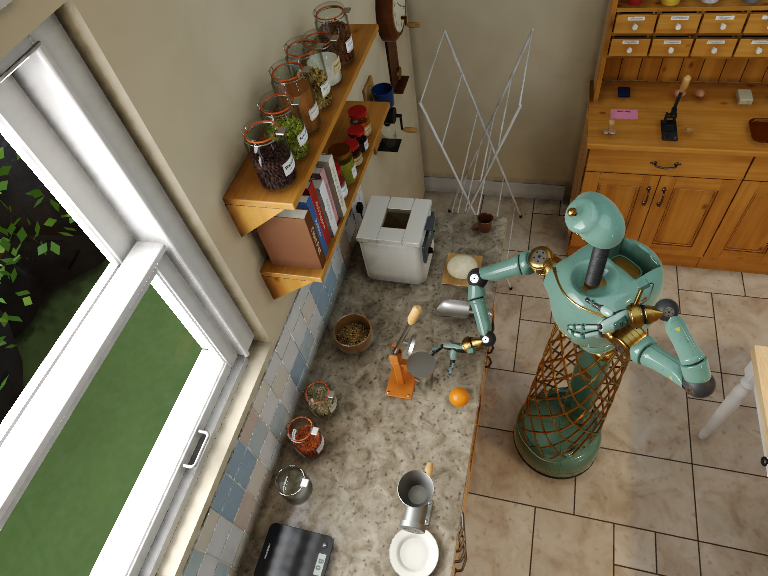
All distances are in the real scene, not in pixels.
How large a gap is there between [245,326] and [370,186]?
116.3 centimetres

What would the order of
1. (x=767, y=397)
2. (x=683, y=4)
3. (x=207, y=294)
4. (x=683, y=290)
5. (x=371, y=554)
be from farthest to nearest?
(x=683, y=290) > (x=683, y=4) > (x=767, y=397) > (x=371, y=554) > (x=207, y=294)

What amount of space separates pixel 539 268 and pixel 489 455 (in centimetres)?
131.2

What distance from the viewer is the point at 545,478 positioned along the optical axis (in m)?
2.59

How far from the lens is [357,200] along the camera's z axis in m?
2.38

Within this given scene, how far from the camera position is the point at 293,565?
1.66 metres

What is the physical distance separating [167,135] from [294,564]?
1292 millimetres

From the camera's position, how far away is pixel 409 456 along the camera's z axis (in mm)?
1827

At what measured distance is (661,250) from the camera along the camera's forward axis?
10.165 feet

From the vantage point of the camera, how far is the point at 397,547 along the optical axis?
1.65 m

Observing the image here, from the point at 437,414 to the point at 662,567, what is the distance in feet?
4.30

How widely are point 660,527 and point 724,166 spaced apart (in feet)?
5.56

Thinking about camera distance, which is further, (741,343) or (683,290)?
(683,290)

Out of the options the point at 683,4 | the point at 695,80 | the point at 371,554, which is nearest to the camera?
the point at 371,554

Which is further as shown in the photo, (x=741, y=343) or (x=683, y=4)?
(x=741, y=343)

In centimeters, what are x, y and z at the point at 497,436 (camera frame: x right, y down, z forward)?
(57.6, 75.4, 274.0)

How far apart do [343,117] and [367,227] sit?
42.2 cm

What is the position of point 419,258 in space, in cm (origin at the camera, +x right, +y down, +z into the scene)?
(14.0, -11.6, 212.7)

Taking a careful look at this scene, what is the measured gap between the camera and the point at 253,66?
1.45 meters

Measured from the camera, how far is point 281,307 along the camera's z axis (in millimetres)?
1795

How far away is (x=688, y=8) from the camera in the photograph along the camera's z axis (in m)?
2.35

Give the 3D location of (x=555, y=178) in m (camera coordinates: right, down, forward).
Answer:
(1.120, -0.715, 3.524)
